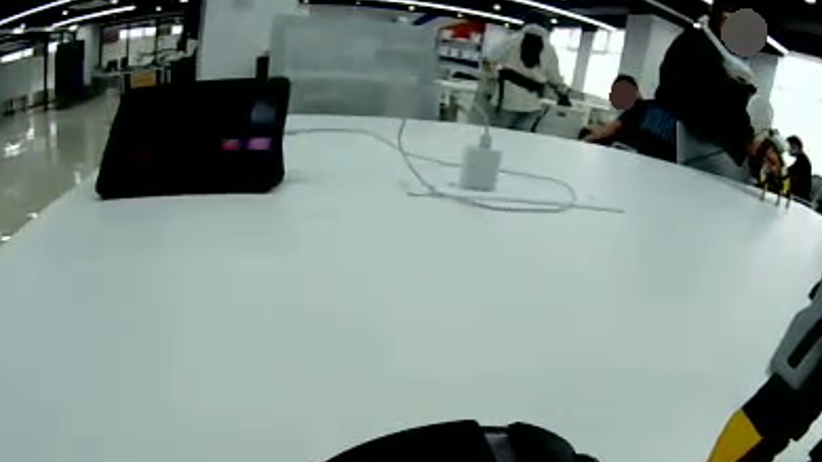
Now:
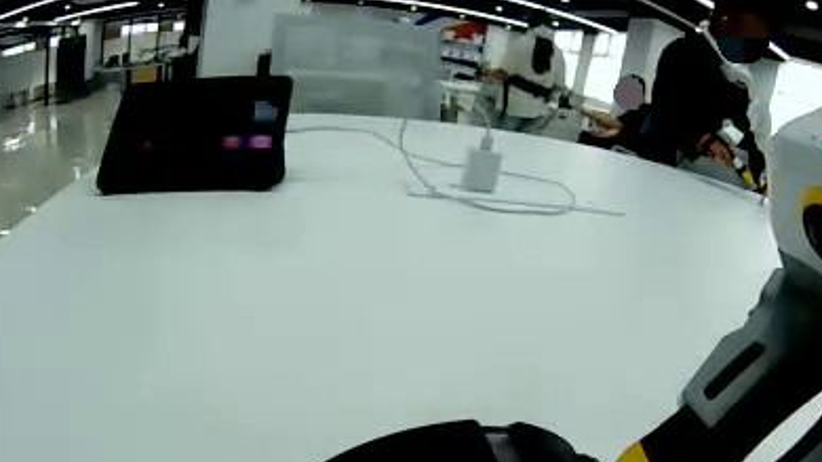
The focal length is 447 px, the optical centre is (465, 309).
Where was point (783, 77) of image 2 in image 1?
[781, 71]
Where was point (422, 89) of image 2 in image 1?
[421, 89]
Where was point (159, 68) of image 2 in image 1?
[157, 72]
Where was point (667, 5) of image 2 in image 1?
[664, 1]
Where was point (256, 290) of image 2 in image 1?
[256, 291]
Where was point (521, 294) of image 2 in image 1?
[522, 292]
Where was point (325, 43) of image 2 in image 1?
[323, 44]
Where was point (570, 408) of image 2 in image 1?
[572, 405]
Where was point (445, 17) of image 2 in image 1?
[443, 17]
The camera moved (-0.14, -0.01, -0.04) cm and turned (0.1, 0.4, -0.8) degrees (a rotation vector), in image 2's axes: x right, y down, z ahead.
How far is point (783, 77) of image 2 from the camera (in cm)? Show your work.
In image 1: (781, 71)
Lens distortion: too large to triangulate
Depth by eye ~ 412.2 cm
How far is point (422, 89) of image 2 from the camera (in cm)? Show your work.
In image 1: (421, 89)
Lens distortion: too large to triangulate
Depth by eye ~ 111.7 cm
